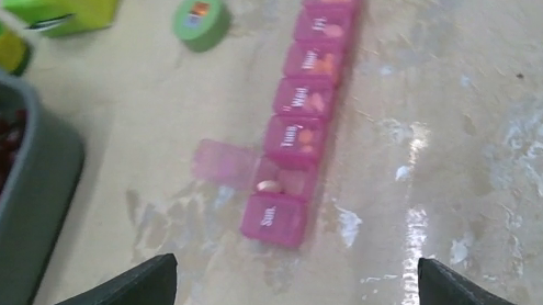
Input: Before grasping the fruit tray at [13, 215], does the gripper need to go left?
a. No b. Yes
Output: b
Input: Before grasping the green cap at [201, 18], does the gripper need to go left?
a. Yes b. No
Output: a
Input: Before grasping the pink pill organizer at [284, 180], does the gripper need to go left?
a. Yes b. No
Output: a
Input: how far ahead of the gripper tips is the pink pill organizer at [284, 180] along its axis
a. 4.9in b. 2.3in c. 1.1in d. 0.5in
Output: a
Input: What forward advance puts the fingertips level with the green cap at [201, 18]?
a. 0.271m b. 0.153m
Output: a
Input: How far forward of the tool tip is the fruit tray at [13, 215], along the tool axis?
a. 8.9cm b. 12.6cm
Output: b
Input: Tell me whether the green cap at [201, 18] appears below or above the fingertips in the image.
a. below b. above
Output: b
